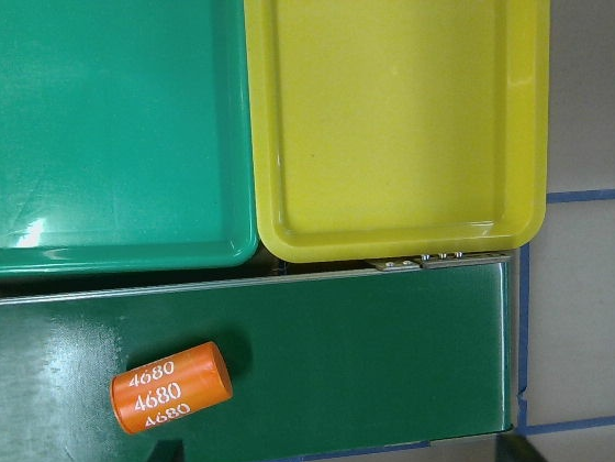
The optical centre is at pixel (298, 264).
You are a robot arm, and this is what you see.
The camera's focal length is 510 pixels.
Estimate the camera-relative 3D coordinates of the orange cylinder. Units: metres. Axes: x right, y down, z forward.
(-0.083, 0.088, 0.382)
